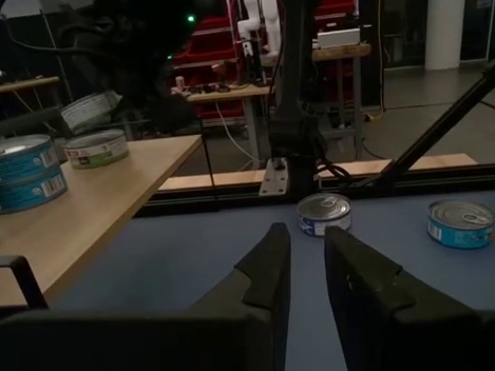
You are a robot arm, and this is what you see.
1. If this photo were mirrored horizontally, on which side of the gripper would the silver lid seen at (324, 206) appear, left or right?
Left
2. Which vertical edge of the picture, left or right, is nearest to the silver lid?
Right
